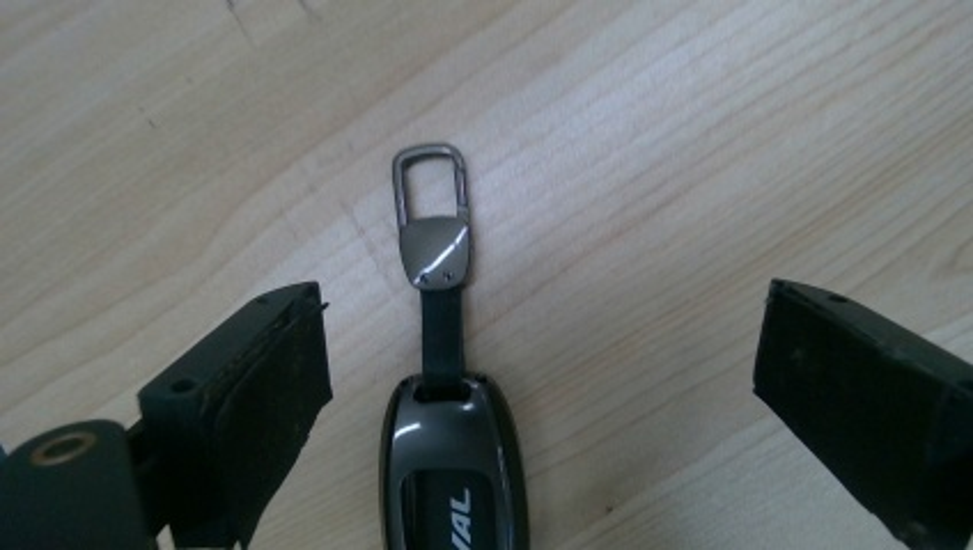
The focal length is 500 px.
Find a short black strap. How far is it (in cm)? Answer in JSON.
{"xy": [444, 363], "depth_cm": 13.8}
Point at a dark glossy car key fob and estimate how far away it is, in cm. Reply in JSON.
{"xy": [455, 491], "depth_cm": 13.6}
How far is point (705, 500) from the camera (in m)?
0.14
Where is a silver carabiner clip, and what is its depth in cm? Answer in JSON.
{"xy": [434, 237], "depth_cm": 14.2}
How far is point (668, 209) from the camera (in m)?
0.14
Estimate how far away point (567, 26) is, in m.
0.14
